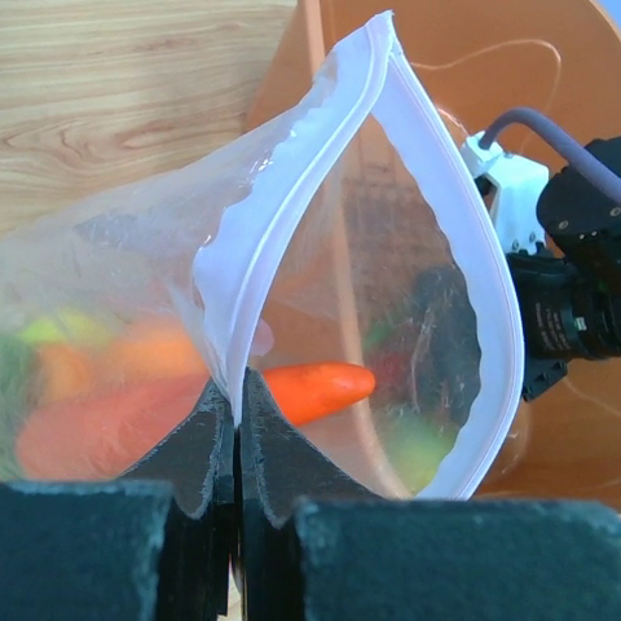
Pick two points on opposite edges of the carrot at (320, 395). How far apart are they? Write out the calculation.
Physical span ≈ 1.8 cm
Edge pixels: (317, 364), (322, 417)
Span in the image = √((322 − 317)² + (417 − 364)²) = 53 px
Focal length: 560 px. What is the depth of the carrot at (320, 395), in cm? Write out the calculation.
Distance = focal length × physical span / span in the image = 560 × 1.8 / 53 = 19.0 cm
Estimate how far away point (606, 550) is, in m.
0.03
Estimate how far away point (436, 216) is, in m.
0.16
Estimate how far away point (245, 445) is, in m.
0.10
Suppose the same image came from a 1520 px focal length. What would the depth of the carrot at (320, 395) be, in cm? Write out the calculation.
Distance = focal length × physical span / span in the image = 1520 × 1.8 / 53 = 51.6 cm
